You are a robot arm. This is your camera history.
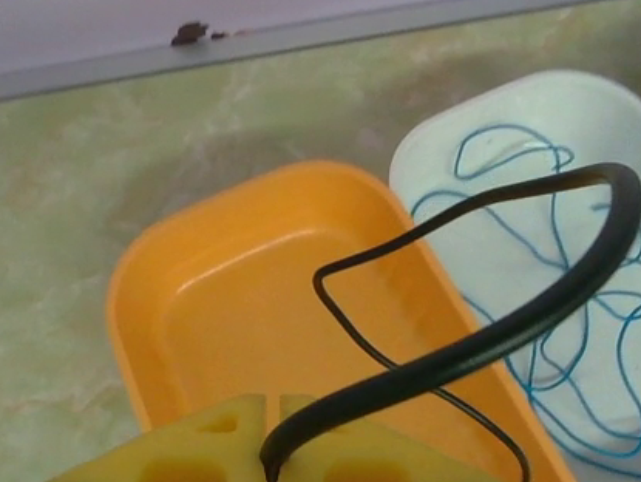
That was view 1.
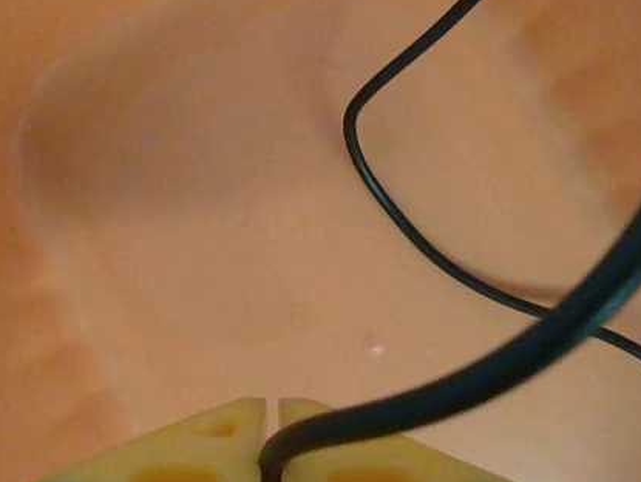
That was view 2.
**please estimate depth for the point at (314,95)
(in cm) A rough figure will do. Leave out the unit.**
16

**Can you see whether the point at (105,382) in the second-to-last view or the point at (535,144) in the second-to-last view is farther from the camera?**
point at (535,144) in the second-to-last view

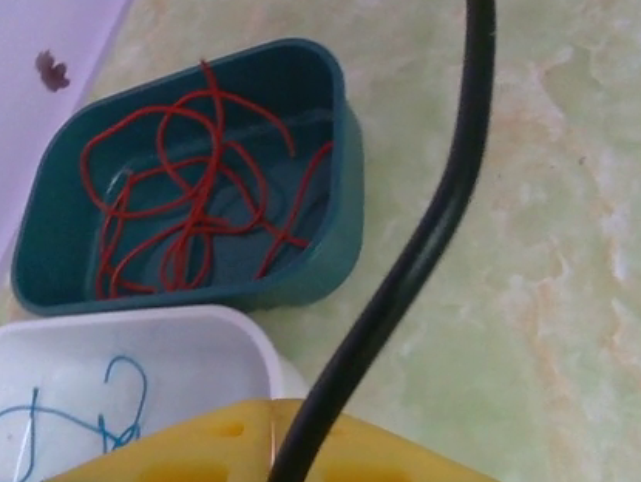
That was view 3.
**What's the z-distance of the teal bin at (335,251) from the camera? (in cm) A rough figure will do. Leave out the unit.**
32

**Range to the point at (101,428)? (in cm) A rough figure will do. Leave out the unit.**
39

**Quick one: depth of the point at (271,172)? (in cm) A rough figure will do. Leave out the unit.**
41

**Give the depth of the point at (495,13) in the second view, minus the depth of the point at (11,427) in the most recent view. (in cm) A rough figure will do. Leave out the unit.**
-25

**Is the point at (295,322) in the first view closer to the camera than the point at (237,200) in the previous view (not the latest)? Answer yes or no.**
no

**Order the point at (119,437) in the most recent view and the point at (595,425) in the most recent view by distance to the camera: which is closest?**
point at (595,425) in the most recent view

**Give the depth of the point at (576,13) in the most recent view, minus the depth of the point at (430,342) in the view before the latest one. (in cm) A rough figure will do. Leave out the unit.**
20

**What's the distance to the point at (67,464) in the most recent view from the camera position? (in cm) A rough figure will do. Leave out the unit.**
39

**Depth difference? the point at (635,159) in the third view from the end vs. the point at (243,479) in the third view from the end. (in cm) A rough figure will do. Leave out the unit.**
31

